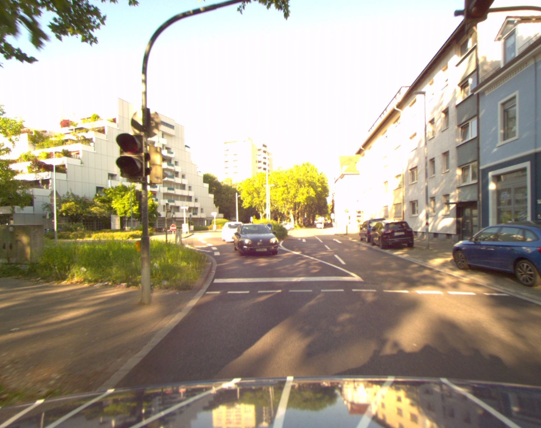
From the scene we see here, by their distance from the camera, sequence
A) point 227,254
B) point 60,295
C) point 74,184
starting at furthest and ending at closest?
1. point 74,184
2. point 227,254
3. point 60,295

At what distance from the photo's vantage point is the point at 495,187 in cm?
1396

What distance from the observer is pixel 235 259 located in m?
13.4

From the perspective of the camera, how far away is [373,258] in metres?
13.5

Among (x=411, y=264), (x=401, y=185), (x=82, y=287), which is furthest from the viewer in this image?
(x=401, y=185)

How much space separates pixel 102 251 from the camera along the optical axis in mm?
11801

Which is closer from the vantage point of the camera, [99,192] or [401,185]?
[401,185]

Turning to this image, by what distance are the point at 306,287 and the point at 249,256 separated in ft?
21.0

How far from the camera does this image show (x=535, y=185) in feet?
37.0

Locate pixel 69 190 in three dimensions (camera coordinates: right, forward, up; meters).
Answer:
(-32.38, 51.48, 3.63)

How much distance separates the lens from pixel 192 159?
8009cm

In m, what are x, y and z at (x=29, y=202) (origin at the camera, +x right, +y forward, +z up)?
(-31.74, 42.39, 1.37)

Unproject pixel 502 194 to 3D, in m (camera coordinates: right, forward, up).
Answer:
(11.21, 13.62, 0.93)

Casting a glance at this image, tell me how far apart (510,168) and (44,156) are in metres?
63.0

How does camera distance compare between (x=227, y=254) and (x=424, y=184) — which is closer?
(x=227, y=254)

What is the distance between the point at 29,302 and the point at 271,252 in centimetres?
819

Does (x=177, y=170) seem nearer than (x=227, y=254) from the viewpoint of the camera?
No

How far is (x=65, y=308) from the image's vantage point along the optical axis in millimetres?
6164

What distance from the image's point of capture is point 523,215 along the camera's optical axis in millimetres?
12252

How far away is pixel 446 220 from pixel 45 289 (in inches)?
796

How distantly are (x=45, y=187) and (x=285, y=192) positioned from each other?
40141 mm

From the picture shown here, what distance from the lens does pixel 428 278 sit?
8.76m

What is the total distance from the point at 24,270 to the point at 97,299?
342cm
